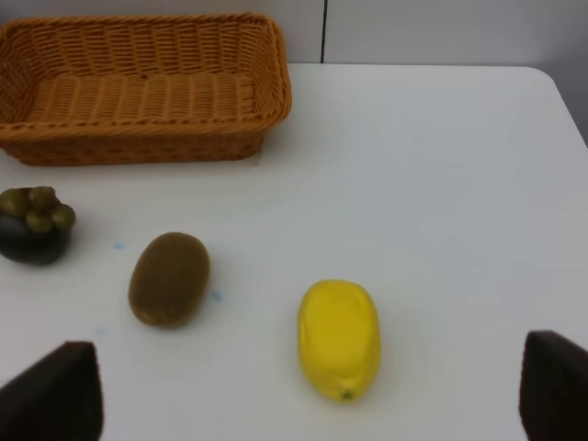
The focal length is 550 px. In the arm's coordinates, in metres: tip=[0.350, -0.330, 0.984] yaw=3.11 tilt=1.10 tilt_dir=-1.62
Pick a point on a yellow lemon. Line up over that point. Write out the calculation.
Yellow lemon: pixel (340, 349)
Spot straight below the gripper: below the image
Offset right in the image ≈ 0.034 m
Offset up in the image ≈ 0.115 m
Image right, in the arm's axes = (cos(yaw), sin(yaw)) = (cos(3.11), sin(3.11)) = (-1.000, 0.032)
Image up, in the arm's axes = (-sin(yaw), cos(yaw)) = (-0.032, -1.000)
Move = offset right × image right + offset up × image up = 0.034 × (-1.000, 0.032) + 0.115 × (-0.032, -1.000) = (-0.038, -0.114) m
Target = tip + move = (0.350, -0.330) + (-0.038, -0.114) = (0.312, -0.444) m
Distance to move = √((-0.038)² + (-0.114)²) = 0.120 m
Already lined up (within 0.02 m)? 0.120 ≥ 0.02, so no
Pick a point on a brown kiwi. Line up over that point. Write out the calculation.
Brown kiwi: pixel (172, 270)
Spot straight below the gripper: below the image
Offset right in the image ≈ -0.085 m
Offset up in the image ≈ 0.189 m
Image right, in the arm's axes = (cos(yaw), sin(yaw)) = (cos(3.11), sin(3.11)) = (-1.000, 0.032)
Image up, in the arm's axes = (-sin(yaw), cos(yaw)) = (-0.032, -1.000)
Move = offset right × image right + offset up × image up = -0.085 × (-1.000, 0.032) + 0.189 × (-0.032, -1.000) = (0.079, -0.192) m
Target = tip + move = (0.350, -0.330) + (0.079, -0.192) = (0.429, -0.522) m
Distance to move = √(0.079² + (-0.192)²) = 0.208 m
Already lined up (within 0.02 m)? 0.208 ≥ 0.02, so no
